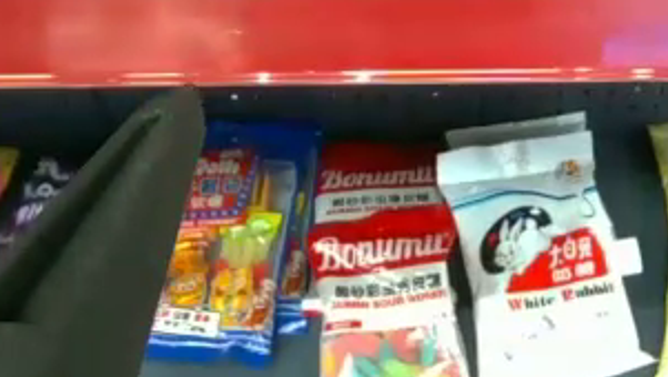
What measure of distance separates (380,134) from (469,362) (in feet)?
0.834

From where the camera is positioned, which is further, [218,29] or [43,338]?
[218,29]

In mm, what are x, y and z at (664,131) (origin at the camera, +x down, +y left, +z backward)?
(-54, -323, -678)

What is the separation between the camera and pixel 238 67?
0.251m

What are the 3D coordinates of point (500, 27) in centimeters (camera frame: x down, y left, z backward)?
(-5.3, -5.6, -23.6)

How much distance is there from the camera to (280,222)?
648mm

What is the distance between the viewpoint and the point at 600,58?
23.7 centimetres

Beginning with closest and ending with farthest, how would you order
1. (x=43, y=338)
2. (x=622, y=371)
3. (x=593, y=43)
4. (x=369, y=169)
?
(x=43, y=338) → (x=593, y=43) → (x=622, y=371) → (x=369, y=169)

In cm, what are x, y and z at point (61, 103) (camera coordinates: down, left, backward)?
(-8.3, 26.0, -73.7)

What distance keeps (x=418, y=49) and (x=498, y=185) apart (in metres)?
0.397

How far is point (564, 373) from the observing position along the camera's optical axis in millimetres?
555

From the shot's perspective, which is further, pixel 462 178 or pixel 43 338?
pixel 462 178

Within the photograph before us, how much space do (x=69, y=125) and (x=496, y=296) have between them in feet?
1.476

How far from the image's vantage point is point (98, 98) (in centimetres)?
72.7

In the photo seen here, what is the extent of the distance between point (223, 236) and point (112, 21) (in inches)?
15.98

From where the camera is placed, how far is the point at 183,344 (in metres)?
0.598

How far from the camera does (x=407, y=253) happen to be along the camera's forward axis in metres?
0.598

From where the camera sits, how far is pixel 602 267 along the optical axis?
57.7 centimetres

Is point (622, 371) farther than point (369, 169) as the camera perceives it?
No

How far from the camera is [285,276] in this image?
0.631m

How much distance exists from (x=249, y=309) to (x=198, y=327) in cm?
4.1

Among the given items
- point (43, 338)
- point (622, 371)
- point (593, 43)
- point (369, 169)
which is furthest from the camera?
point (369, 169)

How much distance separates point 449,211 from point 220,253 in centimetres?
19.6
